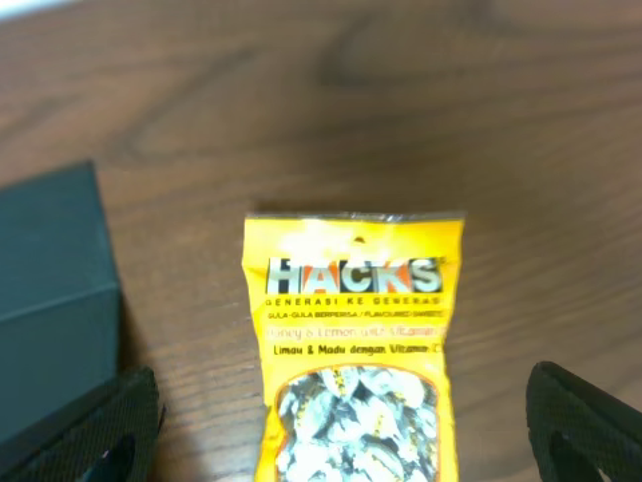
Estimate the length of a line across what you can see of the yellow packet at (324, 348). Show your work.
Real span ≈ 8.9 cm
Edges: (260, 348), (442, 348)
Span in the image = 442 - 260 = 182 px
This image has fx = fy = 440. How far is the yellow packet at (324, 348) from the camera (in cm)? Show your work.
Depth = focal length * real span / span in the image = 440 * 8.9 / 182 = 21.5 cm
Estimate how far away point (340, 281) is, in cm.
21.9
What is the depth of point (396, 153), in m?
0.253
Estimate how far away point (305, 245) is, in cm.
22.6
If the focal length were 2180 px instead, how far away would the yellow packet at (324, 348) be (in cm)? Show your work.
Depth = focal length * real span / span in the image = 2180 * 8.9 / 182 = 106.6 cm
